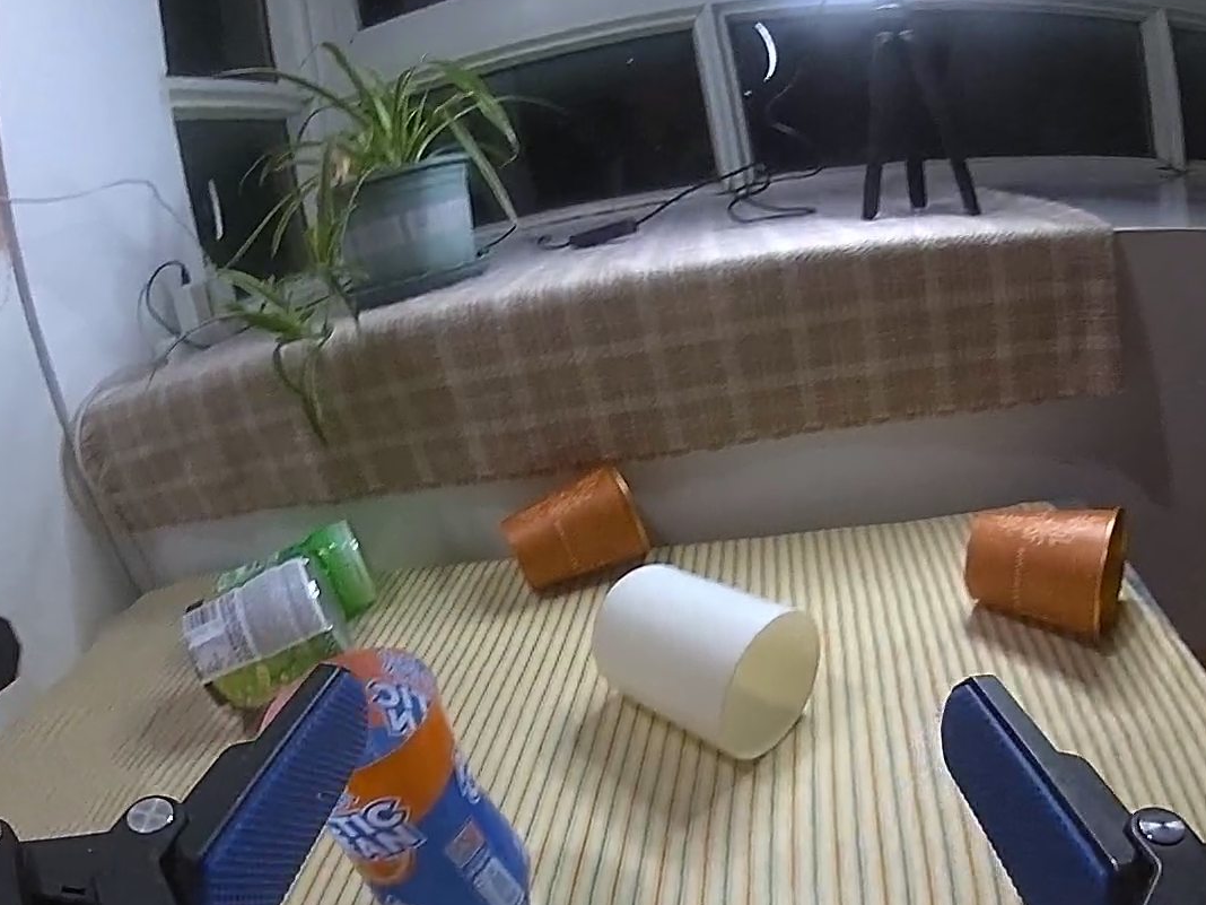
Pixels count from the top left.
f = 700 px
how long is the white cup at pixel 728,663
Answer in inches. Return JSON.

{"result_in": 4.4}

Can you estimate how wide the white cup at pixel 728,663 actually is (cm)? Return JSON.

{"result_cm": 6.7}

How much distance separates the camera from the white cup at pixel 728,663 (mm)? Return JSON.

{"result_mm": 280}

